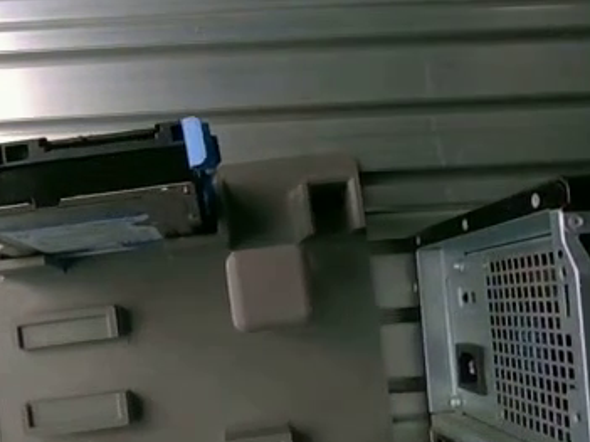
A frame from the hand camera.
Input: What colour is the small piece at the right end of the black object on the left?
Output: Blue
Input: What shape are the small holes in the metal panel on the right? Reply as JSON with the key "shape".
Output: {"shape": "square"}
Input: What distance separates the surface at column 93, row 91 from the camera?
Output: About 14.9 inches
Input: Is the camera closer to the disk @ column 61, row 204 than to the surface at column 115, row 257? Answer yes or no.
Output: Yes
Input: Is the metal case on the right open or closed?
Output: Open
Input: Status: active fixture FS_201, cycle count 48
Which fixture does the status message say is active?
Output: FS_201
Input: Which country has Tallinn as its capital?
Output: Tallinn is the capital of Estonia.
